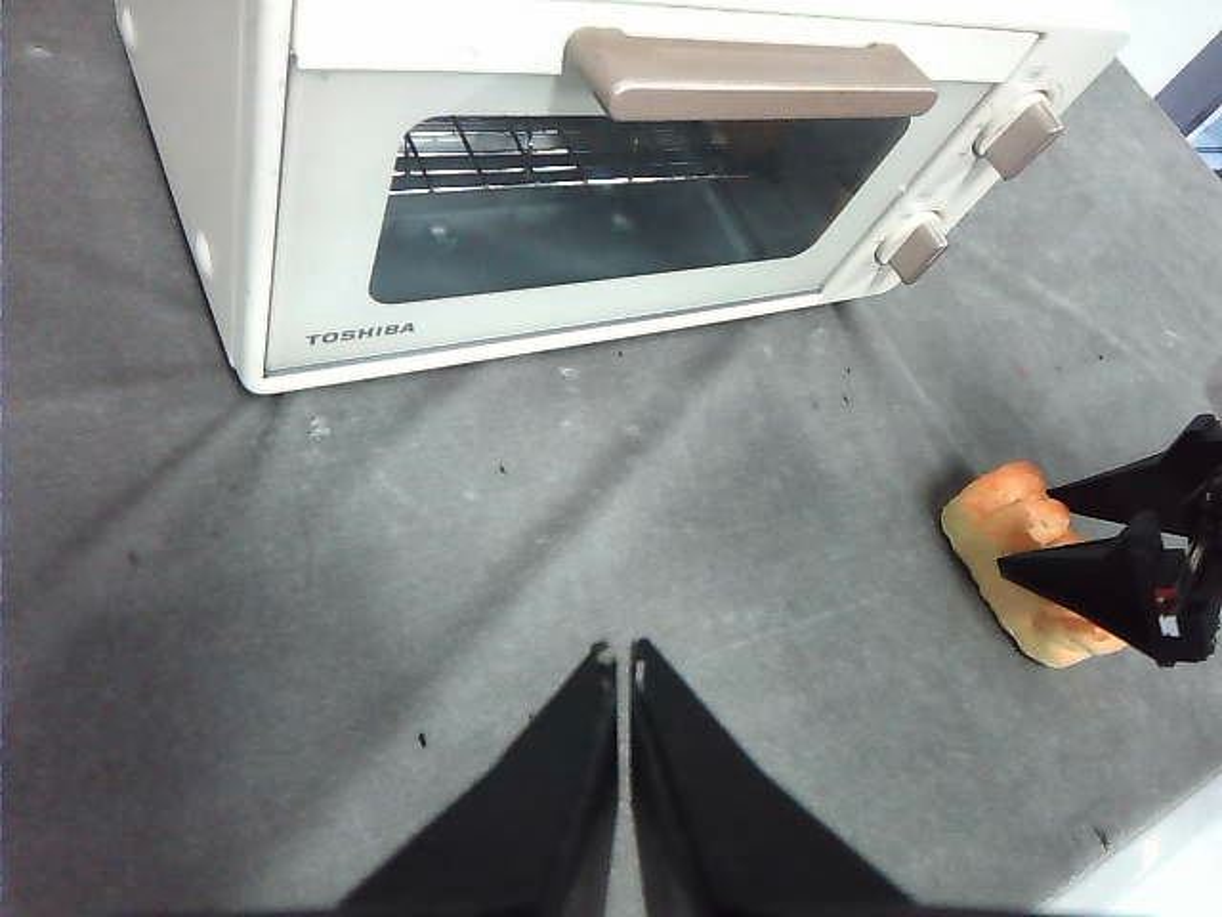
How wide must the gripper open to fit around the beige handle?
2.4 centimetres
